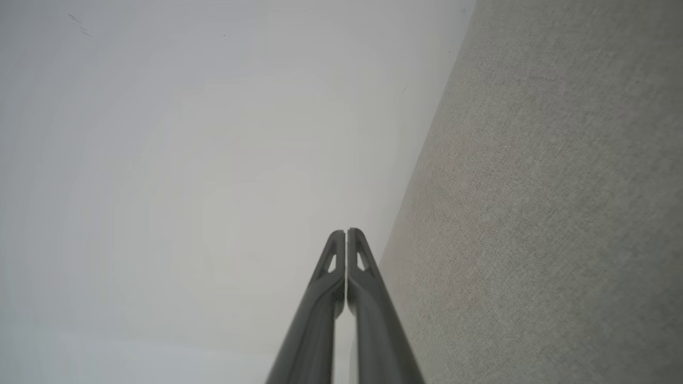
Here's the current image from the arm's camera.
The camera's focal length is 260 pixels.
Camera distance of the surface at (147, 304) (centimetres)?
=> 69.8 cm
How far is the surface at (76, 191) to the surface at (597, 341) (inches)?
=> 31.7 in
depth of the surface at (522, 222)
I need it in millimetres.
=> 175 mm
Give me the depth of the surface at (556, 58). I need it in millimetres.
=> 169 mm
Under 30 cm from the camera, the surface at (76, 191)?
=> no
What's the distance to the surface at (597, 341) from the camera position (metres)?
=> 0.122 m
